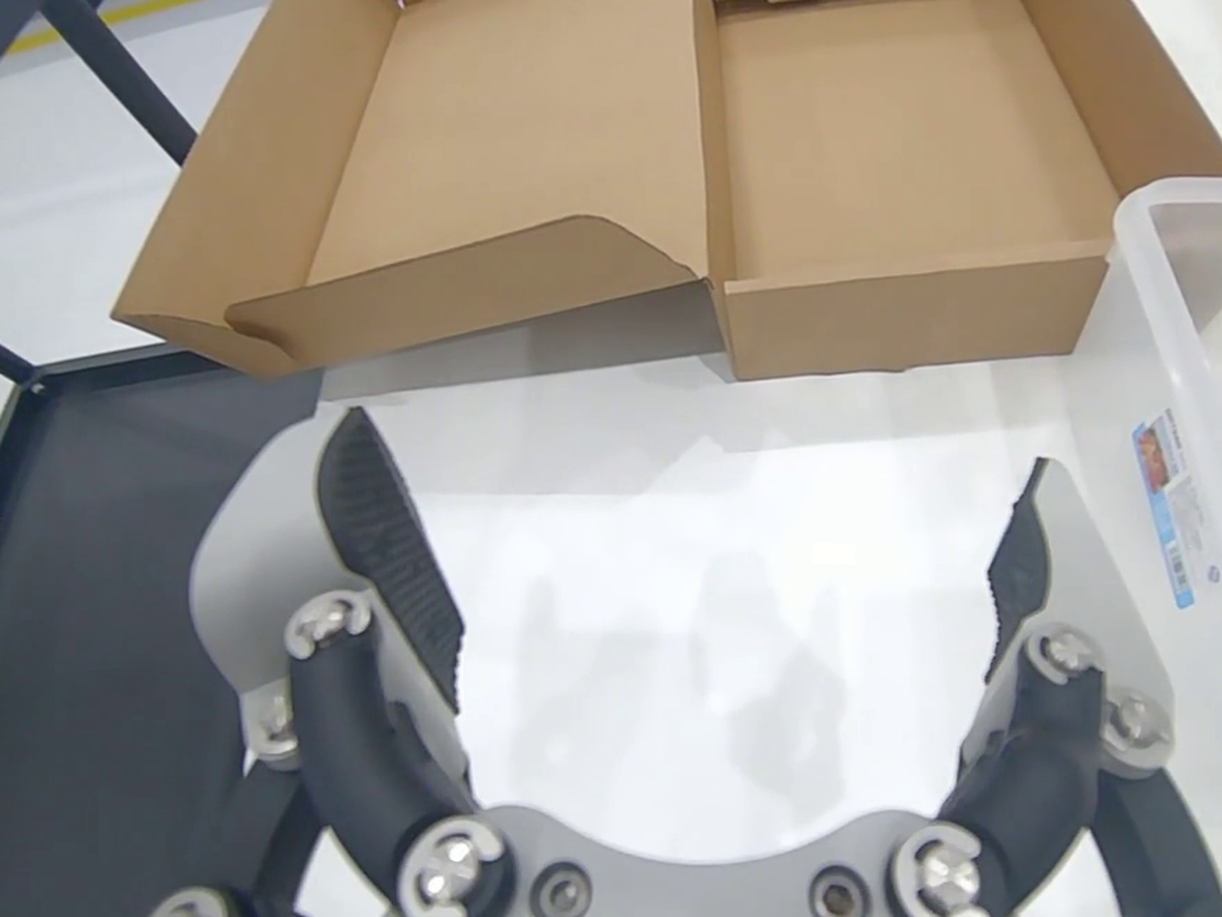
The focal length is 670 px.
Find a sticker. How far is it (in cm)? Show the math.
Pixel: (1178, 514)
Edges: (1152, 421), (1196, 579)
Size in pixels = sqrt((1196 - 1152)**2 + (579 - 421)**2) = 164 px
Actual size ~ 4.8 cm
Distance = focal length * actual size / size in pixels = 670 * 4.8 / 164 = 19.6 cm
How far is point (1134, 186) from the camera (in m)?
0.301
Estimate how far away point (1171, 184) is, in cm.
21.2
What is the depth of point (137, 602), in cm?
49.1
